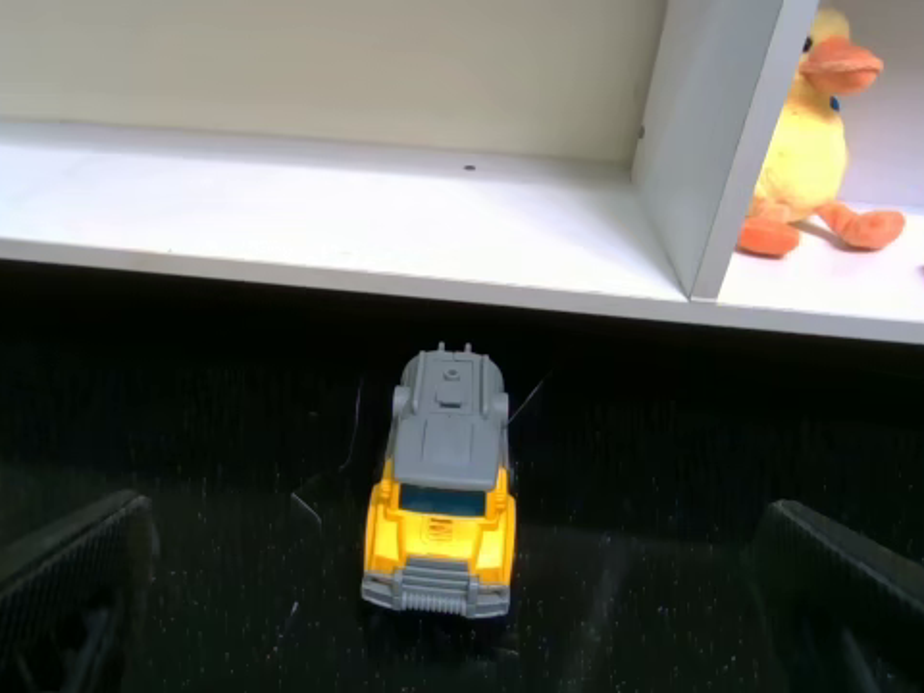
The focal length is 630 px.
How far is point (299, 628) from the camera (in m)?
0.25
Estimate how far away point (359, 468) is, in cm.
32.1
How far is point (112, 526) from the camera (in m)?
0.09
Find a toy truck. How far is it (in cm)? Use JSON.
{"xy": [439, 528], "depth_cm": 23.2}
